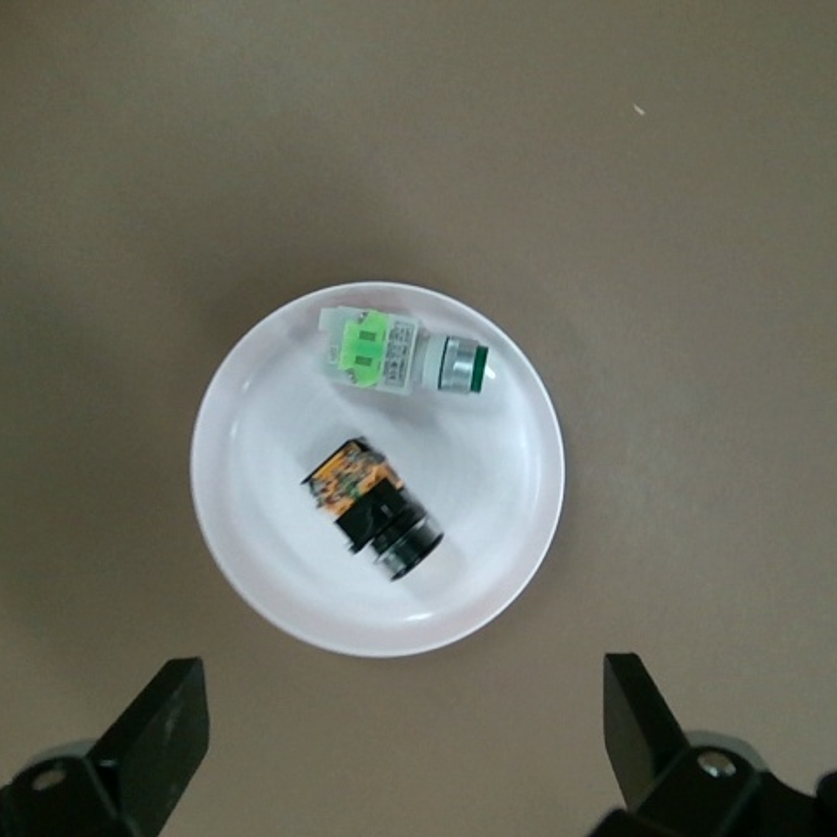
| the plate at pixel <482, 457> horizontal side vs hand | Right |
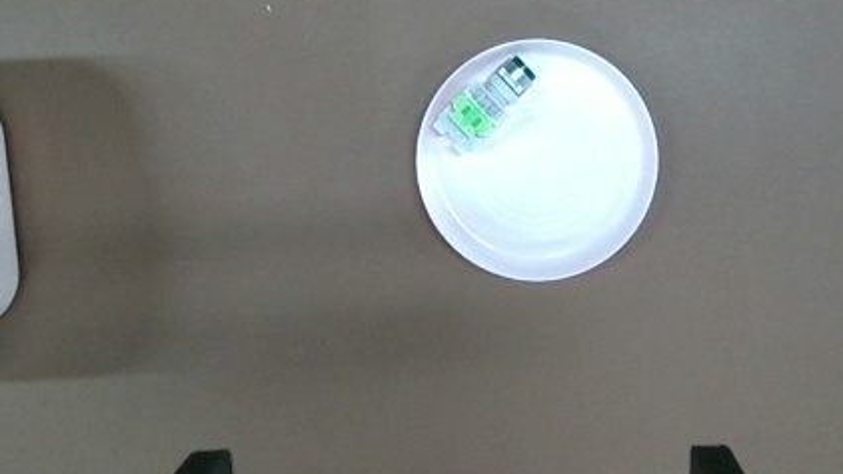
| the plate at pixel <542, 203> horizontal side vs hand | Right |
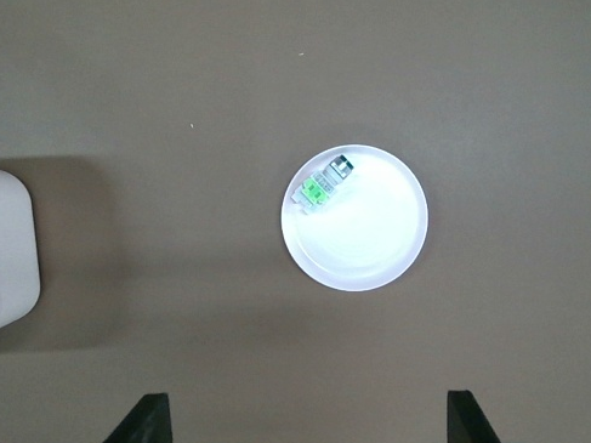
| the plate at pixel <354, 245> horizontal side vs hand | Right |
